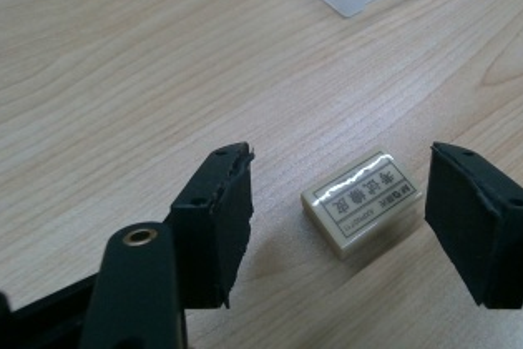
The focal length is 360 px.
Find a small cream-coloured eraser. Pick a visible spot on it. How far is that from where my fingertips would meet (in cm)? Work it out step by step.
Where the fingertips would meet: at (336, 173), depth ~ 11.4 cm
Small cream-coloured eraser: at (361, 198), depth ~ 11.3 cm
Ahead = object depth - fingertip depth = 11.3 - 11.4 = -0.1 cm
Right of the fingertips ~ 0.8 cm
Down from the fingertips ~ 0.8 cm
Total distance = sqrt(ahead**2 + right**2 + down**2) = sqrt((-0.1)**2 + 0.8**2 + 0.8**2) = 1.1 cm
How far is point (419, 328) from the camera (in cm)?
10.6
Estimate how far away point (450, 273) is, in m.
0.114
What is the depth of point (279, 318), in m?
0.108
